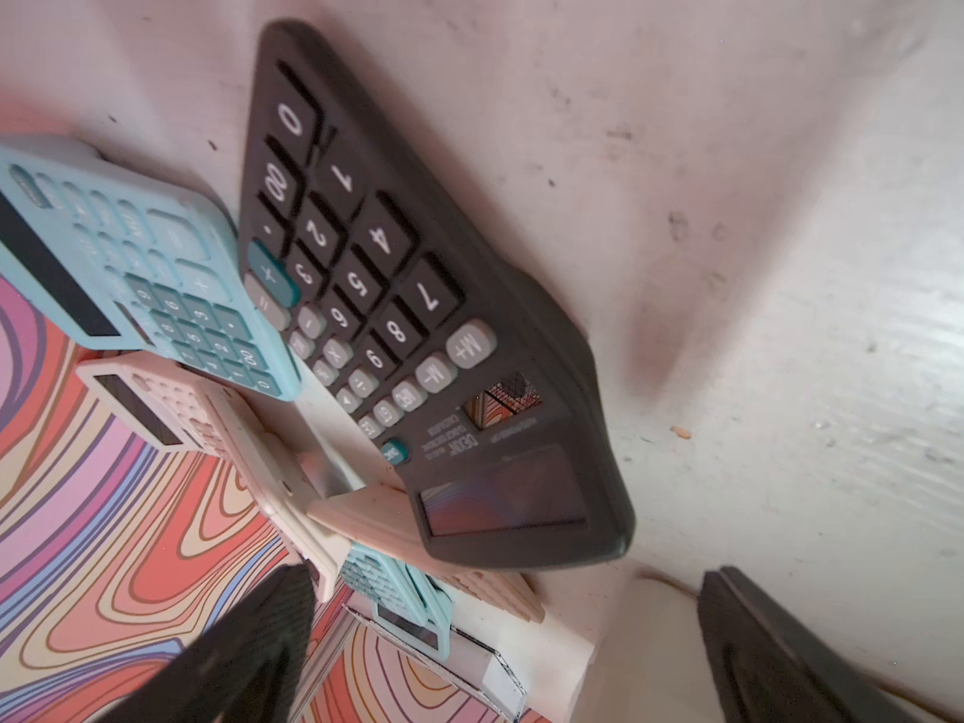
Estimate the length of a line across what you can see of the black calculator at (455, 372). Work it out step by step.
Real span: about 14.8 cm
Opposite edges: (254, 84), (589, 562)
Span in pixels = sqrt((589 - 254)^2 + (562 - 84)^2) = 584 px
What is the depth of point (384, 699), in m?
0.756
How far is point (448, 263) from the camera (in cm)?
10.1
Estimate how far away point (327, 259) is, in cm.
12.3
